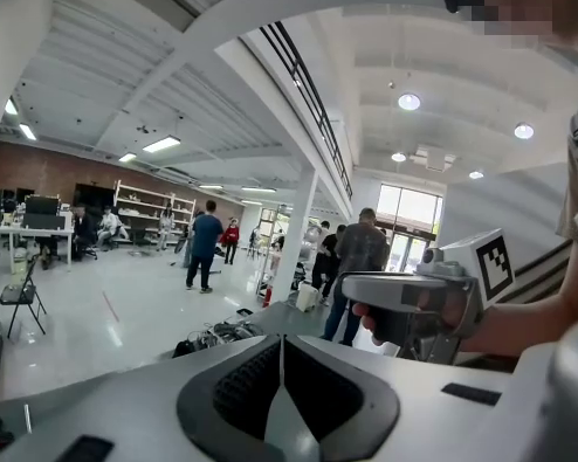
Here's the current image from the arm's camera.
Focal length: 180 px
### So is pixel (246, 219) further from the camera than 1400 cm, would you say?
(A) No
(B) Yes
(A)

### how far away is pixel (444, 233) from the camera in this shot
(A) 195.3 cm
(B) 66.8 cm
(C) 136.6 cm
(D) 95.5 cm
(C)

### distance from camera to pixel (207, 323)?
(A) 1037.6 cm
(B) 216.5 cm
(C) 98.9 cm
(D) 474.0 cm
(B)

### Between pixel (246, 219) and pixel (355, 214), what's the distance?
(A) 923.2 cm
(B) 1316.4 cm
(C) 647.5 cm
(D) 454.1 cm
(D)

